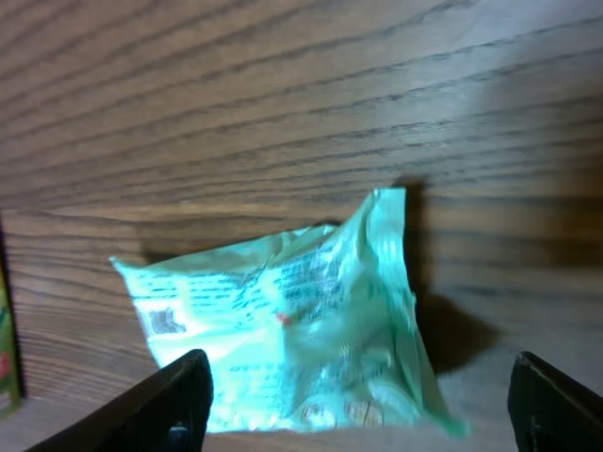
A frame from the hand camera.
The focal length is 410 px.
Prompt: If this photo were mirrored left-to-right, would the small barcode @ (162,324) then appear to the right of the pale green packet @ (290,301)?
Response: yes

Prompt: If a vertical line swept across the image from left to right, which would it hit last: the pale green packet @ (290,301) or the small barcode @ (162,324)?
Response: the pale green packet

